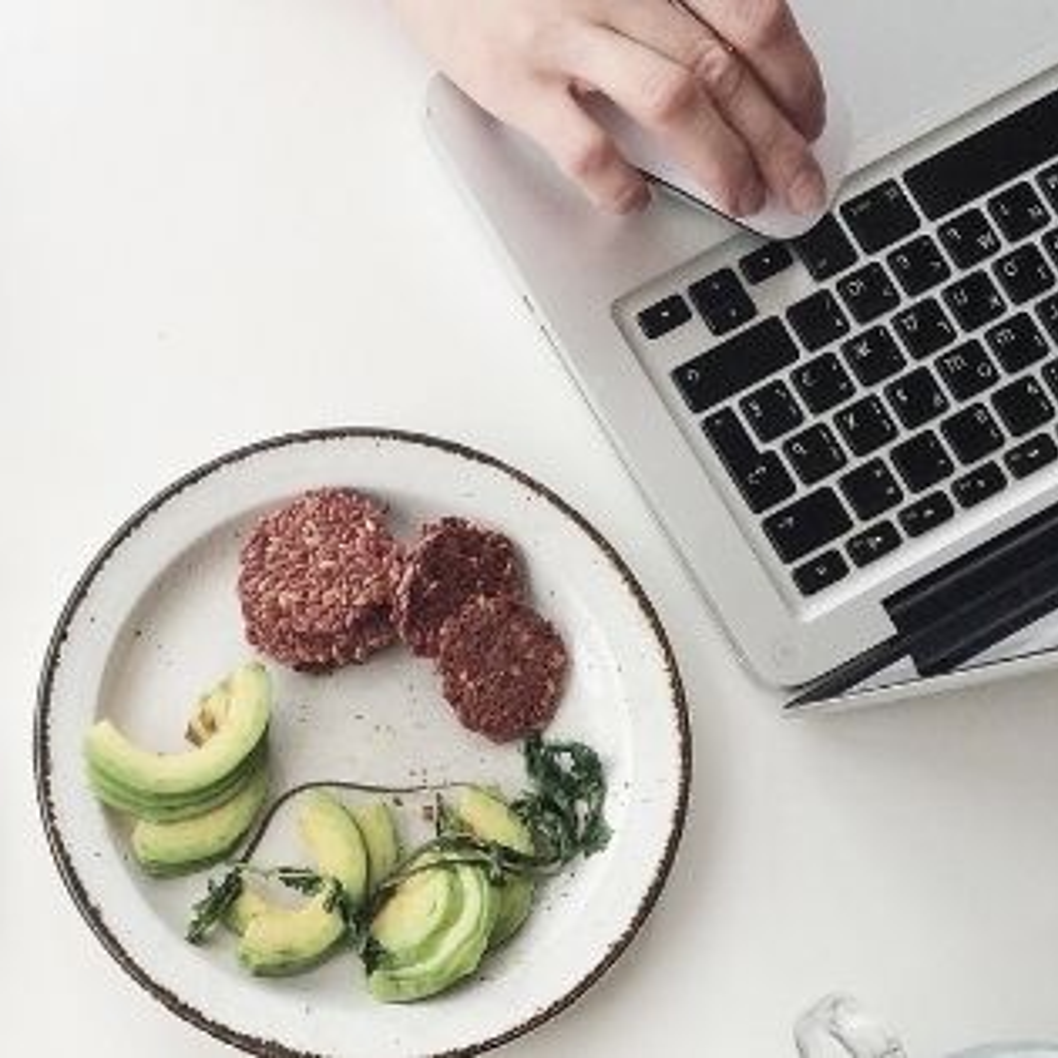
Question: Jaw opening for the burger patty at (320, 582)?
Answer: 2.4 inches, roughly.

Question: Report the longest visible dimension of the avocado slice at (186, 767).
Answer: I'd say 2.5 inches.

